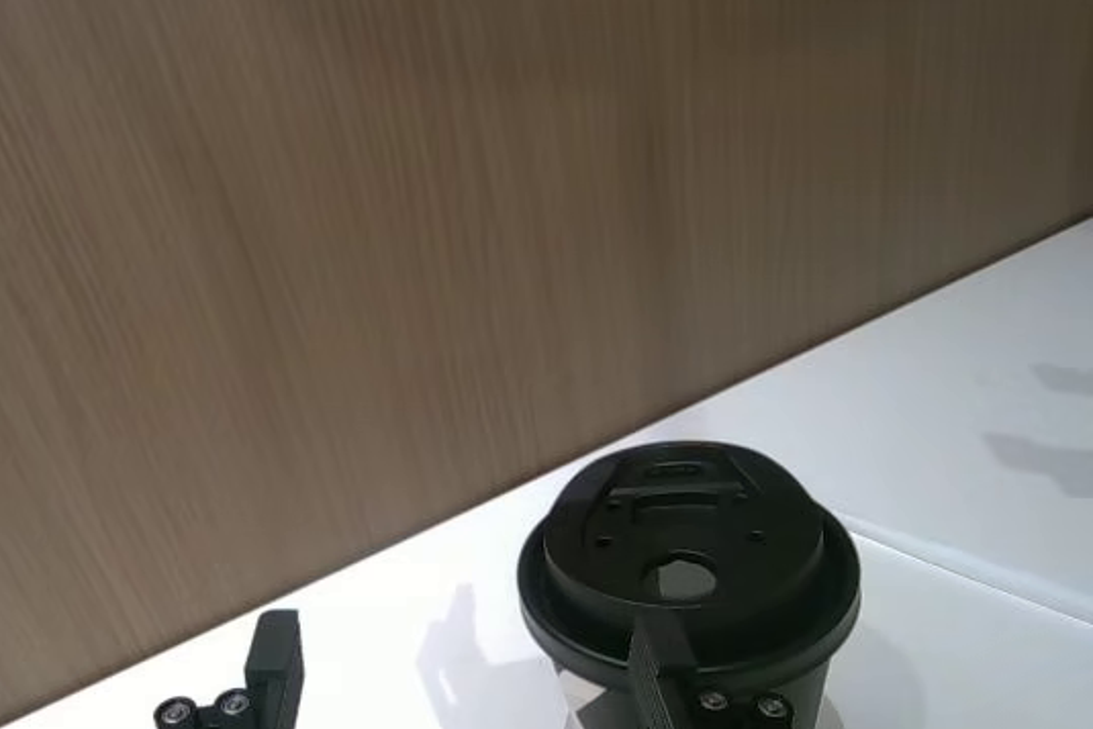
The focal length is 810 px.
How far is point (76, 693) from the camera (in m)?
0.377
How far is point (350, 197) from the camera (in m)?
0.323
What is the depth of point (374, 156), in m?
0.321
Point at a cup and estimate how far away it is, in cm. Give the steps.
Location: (689, 589)
Edges: (555, 663), (858, 571)
Size in pixels = √((858 − 555)² + (663 − 571)²) = 317 px
Physical size ≈ 7.7 cm
Distance = focal length × physical size ÷ size in pixels = 810 × 7.7 ÷ 317 = 19.7 cm
